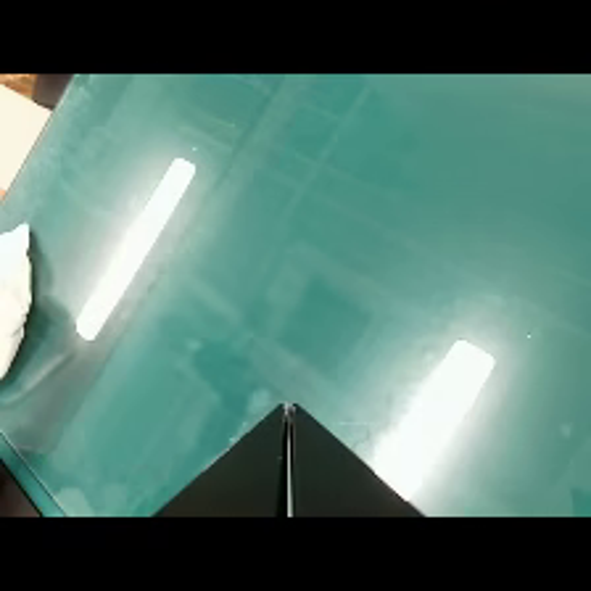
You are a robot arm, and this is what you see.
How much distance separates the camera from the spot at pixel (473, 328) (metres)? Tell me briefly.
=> The spot at pixel (473, 328) appears at a camera distance of 0.454m.
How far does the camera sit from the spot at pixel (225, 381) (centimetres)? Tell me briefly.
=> Along the camera's viewing axis, the spot at pixel (225, 381) is 56.6cm out.
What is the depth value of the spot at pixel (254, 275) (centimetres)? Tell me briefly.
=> The distance from the camera to the spot at pixel (254, 275) is 57.6cm.
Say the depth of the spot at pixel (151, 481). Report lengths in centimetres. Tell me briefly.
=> The spot at pixel (151, 481) is at a depth of 58.5cm.
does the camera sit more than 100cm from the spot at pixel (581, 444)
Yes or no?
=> no
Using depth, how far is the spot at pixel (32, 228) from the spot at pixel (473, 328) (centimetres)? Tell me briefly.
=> Going straight from the spot at pixel (32, 228) to the spot at pixel (473, 328) covers 57.6cm.
